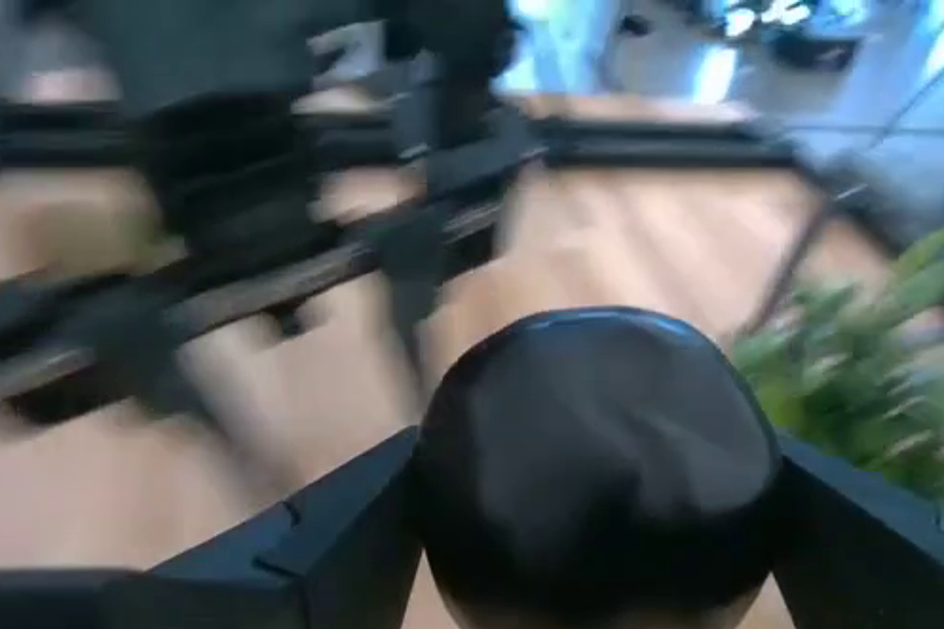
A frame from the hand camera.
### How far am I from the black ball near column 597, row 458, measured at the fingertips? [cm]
Roughly 2.9 cm.

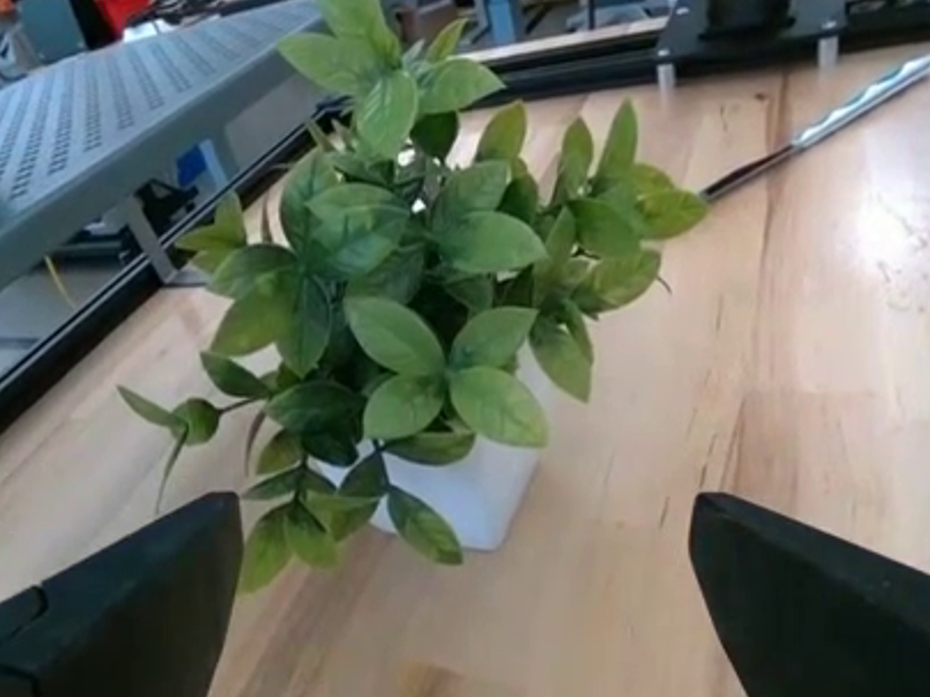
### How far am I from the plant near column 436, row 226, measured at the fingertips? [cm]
Roughly 9.3 cm.

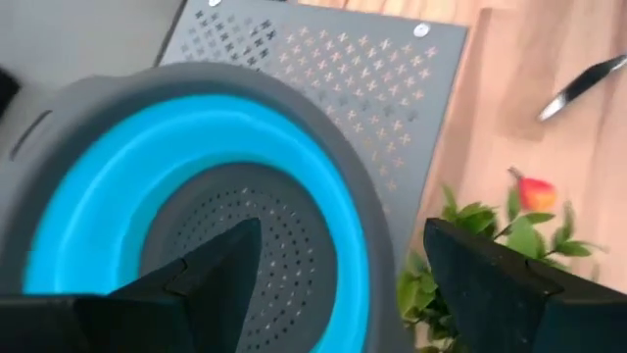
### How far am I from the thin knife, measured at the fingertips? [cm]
Roughly 37.1 cm.

